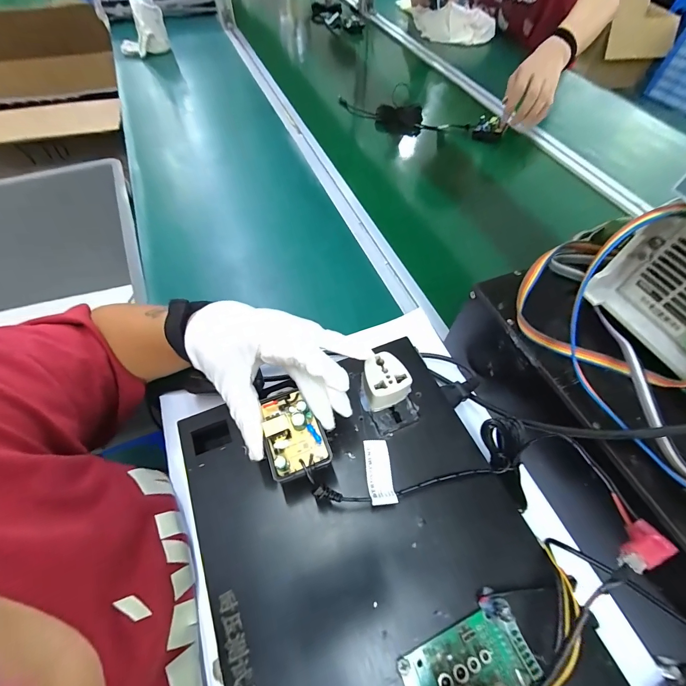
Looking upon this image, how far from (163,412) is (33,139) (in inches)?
38.13

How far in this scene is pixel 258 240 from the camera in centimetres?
56.6

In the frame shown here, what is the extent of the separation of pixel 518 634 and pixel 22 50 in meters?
1.848

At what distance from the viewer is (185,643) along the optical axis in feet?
0.779

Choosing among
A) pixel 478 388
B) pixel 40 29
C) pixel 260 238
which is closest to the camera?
pixel 478 388

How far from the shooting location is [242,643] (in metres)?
0.217

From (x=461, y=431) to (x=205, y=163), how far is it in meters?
0.651

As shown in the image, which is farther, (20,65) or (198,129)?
(20,65)

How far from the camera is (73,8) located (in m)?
1.013

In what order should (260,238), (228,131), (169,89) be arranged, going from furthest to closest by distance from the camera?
(169,89) → (228,131) → (260,238)

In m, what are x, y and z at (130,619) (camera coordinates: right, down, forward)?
(-0.129, 0.167, 0.206)

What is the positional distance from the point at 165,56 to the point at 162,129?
14.89 inches

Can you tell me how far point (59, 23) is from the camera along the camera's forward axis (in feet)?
3.426

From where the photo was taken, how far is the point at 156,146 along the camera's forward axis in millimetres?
676

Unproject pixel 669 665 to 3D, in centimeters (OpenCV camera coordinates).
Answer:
(23.7, 23.4, 24.8)

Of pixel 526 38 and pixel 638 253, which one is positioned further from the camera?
pixel 526 38

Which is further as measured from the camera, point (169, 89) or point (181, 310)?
point (169, 89)

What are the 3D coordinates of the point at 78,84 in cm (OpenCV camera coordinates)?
(-96.2, -94.0, 123.8)

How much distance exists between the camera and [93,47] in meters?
1.135

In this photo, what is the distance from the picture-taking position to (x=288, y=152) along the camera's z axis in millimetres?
619

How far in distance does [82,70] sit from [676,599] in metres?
1.864

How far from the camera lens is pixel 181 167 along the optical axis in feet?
2.115

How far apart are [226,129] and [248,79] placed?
0.170 m
